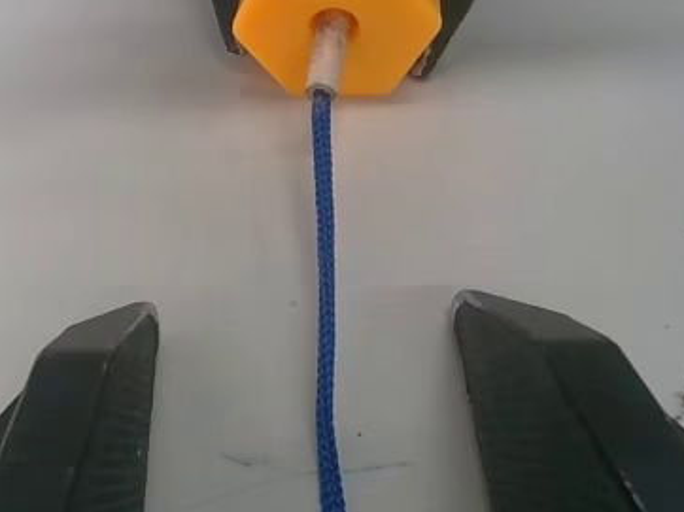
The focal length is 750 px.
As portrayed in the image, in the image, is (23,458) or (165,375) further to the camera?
(165,375)

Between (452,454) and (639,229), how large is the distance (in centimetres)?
4.6

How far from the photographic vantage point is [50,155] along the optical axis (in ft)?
0.386

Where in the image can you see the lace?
(324,369)

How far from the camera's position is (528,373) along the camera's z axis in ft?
0.252

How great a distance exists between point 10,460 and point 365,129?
80 mm

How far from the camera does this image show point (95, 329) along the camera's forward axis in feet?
0.260

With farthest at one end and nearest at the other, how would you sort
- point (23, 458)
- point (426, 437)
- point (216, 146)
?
point (216, 146), point (426, 437), point (23, 458)

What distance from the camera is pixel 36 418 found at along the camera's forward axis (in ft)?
0.209

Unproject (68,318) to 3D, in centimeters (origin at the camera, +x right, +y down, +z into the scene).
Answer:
(-3.9, 0.9, 10.1)

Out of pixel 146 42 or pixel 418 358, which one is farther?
pixel 146 42

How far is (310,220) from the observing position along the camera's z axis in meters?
0.112

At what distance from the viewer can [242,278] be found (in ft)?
0.348

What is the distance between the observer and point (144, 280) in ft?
0.345

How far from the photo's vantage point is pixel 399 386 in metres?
0.099

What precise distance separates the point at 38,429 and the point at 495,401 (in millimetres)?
48

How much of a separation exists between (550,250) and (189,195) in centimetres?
5.4

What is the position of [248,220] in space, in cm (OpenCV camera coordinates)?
(-1.4, -0.5, 11.2)
